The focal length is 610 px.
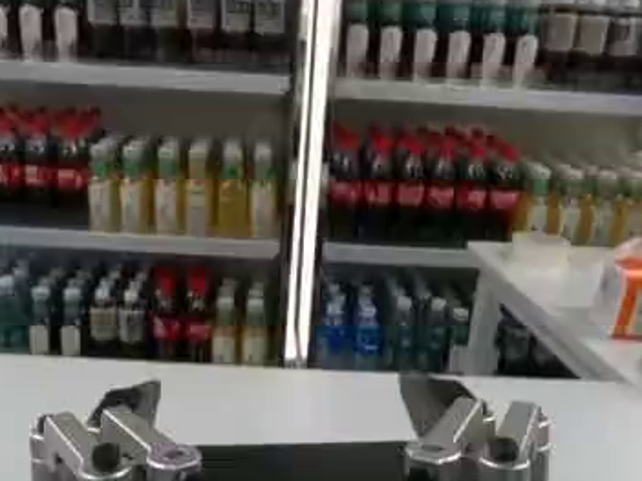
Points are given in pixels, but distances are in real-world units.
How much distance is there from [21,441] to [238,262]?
110.0cm

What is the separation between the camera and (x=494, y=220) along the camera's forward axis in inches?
56.07

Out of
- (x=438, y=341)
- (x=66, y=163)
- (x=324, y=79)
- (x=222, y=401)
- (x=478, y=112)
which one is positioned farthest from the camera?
(x=478, y=112)

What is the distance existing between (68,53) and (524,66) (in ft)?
3.241

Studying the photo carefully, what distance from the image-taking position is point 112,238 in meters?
1.310

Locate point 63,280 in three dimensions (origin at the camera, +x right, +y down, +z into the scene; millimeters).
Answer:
(-644, 100, 1455)

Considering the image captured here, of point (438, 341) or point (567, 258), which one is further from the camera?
point (438, 341)

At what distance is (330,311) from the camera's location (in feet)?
4.640

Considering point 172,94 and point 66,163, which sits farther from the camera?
point 172,94

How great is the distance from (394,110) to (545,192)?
455 mm

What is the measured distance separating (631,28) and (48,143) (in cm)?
129.3

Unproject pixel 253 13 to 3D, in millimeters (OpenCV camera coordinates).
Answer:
(-148, -483, 1303)

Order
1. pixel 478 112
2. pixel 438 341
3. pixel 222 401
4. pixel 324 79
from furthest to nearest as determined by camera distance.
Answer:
pixel 478 112 > pixel 438 341 > pixel 324 79 > pixel 222 401

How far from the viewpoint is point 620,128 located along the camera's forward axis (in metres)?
1.754

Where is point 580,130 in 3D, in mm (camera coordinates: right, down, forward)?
(712, -301, 1743)

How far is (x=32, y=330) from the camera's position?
1.362 meters

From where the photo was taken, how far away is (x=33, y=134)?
1.299 m

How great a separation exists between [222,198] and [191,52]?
0.329m

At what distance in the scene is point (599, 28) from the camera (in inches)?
53.46

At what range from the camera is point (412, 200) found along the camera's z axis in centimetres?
139.0

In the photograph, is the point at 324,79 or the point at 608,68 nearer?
the point at 324,79

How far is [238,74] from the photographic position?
1287mm

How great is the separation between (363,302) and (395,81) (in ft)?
1.679
